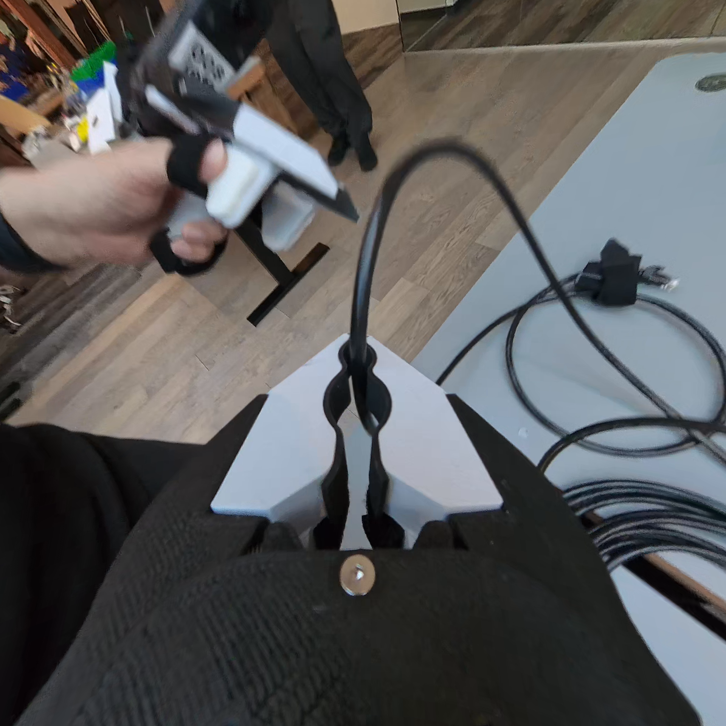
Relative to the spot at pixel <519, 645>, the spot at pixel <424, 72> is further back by 2.142 m.
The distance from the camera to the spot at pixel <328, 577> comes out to 0.050 m.
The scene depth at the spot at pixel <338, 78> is 1.501 m.
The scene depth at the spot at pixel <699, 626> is 0.184 m.
